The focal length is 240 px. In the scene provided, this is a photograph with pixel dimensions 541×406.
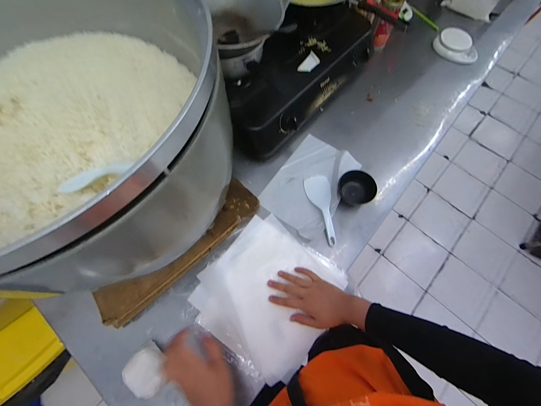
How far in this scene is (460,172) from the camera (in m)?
1.659

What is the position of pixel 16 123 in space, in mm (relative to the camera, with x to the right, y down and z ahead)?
(-403, -127, 374)

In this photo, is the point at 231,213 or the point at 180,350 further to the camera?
the point at 231,213

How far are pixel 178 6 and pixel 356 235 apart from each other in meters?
0.566

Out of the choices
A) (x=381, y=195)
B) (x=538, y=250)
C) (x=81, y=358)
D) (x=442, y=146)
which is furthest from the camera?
(x=442, y=146)

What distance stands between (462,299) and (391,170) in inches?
45.38

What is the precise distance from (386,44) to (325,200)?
0.664 meters

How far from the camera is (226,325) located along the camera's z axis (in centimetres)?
50.5

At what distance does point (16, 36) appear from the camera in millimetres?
392

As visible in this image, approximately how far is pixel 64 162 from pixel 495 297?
1934mm

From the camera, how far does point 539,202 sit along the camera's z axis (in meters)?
1.524

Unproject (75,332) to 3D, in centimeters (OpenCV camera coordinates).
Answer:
(-40.9, 27.3, 49.6)

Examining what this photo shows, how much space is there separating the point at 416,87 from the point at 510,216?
1.371 meters

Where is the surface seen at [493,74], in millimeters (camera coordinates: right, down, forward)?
(1872, -1079, 1983)

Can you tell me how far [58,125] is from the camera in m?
0.386

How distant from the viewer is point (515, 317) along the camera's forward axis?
1.275 metres

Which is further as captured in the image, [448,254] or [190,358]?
[448,254]

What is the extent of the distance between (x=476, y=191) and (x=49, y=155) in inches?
83.83

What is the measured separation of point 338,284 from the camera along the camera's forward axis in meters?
0.543

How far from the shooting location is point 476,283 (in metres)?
1.350

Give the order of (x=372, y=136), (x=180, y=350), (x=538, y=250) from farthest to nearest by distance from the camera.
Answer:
(x=538, y=250) → (x=372, y=136) → (x=180, y=350)

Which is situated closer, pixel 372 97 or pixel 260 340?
pixel 260 340

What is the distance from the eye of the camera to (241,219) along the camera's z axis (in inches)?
22.46
